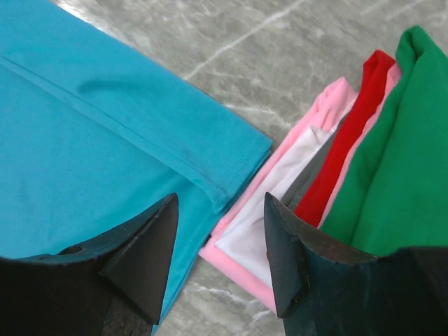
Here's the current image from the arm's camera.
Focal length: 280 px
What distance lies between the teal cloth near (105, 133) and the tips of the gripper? approx. 16.0 cm
